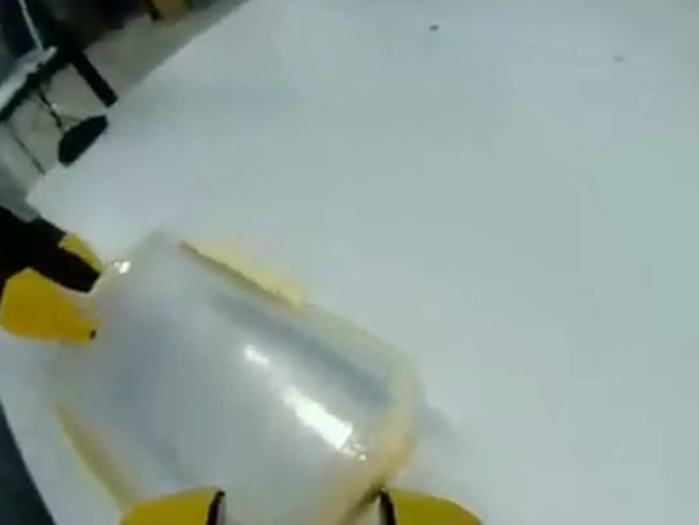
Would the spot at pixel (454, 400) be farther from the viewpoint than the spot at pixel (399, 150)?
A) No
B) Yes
A

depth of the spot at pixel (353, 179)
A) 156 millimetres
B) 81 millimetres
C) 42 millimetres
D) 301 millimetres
D

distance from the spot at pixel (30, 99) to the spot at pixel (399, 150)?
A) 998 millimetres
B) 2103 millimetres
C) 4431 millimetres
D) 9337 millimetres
A

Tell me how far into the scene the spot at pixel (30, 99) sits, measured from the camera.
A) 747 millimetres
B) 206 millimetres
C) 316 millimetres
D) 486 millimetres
A

